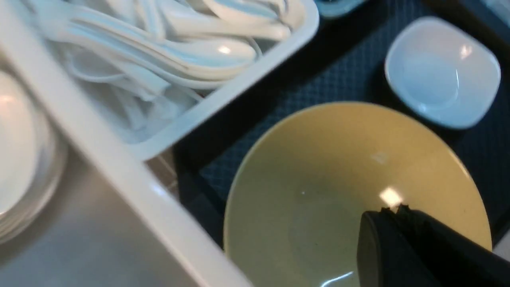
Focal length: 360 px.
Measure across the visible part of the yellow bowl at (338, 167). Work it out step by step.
Real size ≈ 21.7 cm
Opposite edges: (223, 227), (461, 162)
Size in pixels = √((461 − 223)² + (227 − 162)²) = 247 px
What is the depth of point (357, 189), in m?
0.368
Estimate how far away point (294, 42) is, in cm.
32.5
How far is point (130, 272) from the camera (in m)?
0.336
